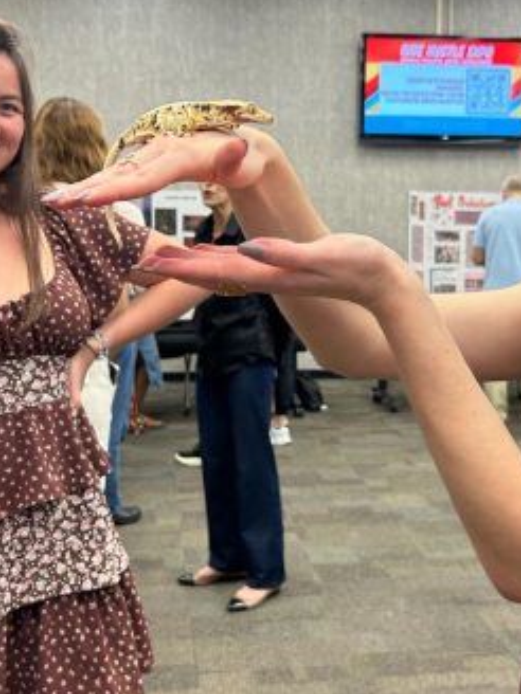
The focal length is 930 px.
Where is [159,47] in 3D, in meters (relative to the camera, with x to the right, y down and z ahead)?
(-0.84, -2.52, 7.66)

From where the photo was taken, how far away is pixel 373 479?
508cm

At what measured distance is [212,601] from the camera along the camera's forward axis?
3.44m

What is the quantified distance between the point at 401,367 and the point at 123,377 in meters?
3.30

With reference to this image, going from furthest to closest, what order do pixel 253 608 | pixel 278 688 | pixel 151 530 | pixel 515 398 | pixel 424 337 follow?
pixel 515 398 > pixel 151 530 > pixel 253 608 > pixel 278 688 > pixel 424 337

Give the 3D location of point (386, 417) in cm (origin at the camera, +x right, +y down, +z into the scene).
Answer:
(92, 51, 673)

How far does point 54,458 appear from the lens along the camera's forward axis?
1.39m

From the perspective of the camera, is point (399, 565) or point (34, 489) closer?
point (34, 489)

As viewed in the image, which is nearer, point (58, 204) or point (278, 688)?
point (58, 204)

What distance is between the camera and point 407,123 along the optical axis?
7.74 metres

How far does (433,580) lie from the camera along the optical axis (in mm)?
3605

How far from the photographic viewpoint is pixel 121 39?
762 cm

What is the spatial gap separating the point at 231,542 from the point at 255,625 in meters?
0.43

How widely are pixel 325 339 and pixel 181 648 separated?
7.66 ft

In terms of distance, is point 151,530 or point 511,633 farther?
point 151,530

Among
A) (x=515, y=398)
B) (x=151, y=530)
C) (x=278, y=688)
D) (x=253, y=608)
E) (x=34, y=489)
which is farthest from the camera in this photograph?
(x=515, y=398)

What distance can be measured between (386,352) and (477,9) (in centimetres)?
753

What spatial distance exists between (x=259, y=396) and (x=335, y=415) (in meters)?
3.51

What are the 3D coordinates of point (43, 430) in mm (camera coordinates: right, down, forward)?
(-319, 122, 1390)

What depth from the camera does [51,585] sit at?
140 centimetres

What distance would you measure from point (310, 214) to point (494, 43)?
732cm

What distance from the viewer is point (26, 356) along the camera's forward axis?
1.41 meters

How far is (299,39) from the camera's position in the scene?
304 inches
